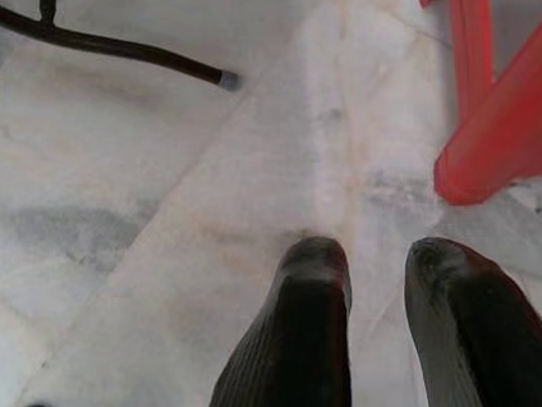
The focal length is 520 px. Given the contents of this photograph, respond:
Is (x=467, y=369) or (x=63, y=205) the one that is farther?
(x=63, y=205)

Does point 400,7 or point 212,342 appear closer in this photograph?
point 212,342

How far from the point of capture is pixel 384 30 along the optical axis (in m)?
0.750

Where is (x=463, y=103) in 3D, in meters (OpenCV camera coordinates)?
(0.230, -0.119, 0.605)

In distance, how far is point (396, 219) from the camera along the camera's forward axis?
2.250 feet

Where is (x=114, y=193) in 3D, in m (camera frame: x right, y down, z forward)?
(-0.213, -0.012, 0.724)

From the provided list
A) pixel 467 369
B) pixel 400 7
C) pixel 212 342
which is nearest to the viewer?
pixel 467 369

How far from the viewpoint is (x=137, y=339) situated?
2.211ft

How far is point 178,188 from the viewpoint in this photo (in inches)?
28.25

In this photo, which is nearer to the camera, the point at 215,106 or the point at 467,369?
the point at 467,369

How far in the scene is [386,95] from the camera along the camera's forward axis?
0.726 m

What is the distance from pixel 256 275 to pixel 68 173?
301 mm

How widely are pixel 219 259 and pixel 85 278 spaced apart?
7.11 inches

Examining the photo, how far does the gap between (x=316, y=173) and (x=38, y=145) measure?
0.394 metres

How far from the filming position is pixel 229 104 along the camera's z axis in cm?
74.2

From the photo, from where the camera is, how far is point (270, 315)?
6.9cm

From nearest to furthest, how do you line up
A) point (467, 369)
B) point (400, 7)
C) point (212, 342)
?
point (467, 369) → point (212, 342) → point (400, 7)

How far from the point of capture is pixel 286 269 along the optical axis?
80 millimetres

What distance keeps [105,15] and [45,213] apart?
12.17 inches

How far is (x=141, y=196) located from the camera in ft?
2.360

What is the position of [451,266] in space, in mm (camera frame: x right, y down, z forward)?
(28, 10, 79)

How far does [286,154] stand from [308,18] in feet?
0.694

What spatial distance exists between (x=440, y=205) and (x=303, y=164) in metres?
0.193
